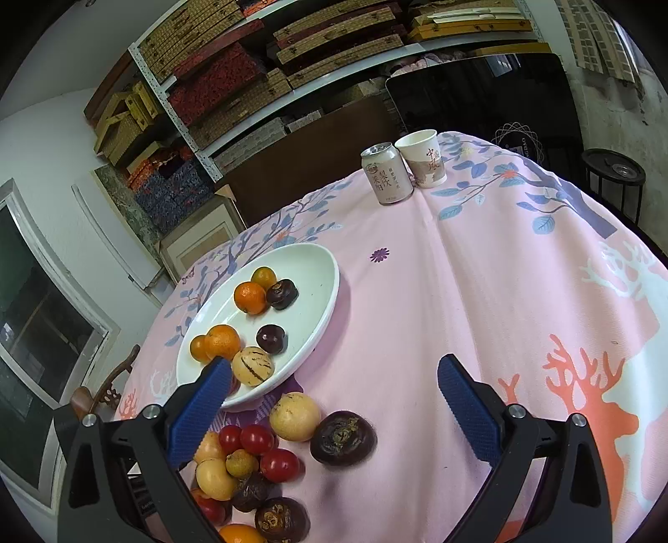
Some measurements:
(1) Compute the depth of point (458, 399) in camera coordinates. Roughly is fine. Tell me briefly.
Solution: Estimated at 4 inches.
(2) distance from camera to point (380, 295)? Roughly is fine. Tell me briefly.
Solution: It's about 10 inches away.
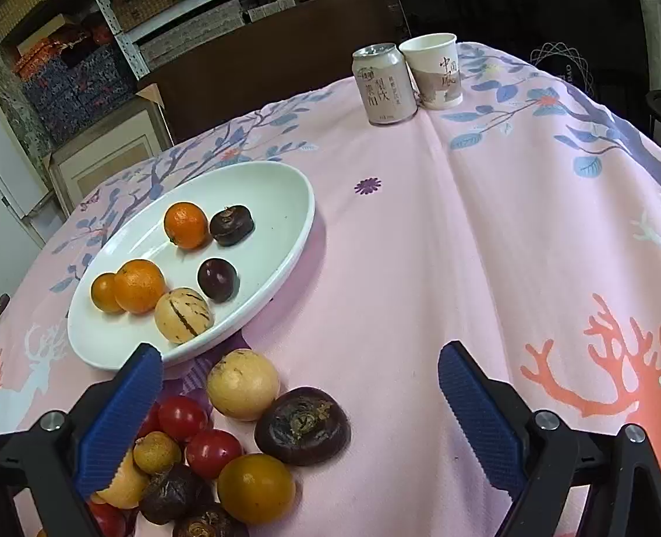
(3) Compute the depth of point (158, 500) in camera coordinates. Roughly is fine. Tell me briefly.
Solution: Estimated at 5 inches.
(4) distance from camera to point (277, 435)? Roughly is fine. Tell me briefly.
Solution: It's about 6 inches away.
